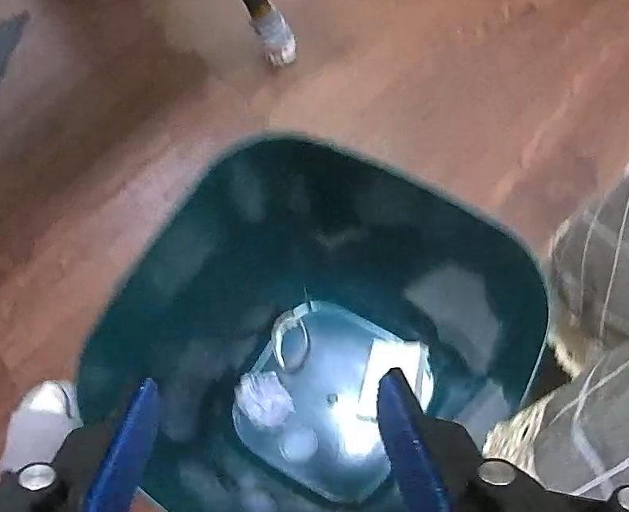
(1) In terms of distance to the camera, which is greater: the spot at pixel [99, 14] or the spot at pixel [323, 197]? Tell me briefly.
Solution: Farther: the spot at pixel [99, 14]
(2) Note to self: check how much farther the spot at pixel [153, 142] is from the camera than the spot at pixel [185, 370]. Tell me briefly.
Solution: Looks like 27 cm.
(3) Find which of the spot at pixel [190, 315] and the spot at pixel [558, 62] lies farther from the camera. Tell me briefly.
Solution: The spot at pixel [558, 62] lies farther out.
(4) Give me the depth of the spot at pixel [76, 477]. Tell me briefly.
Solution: That's 7 cm.
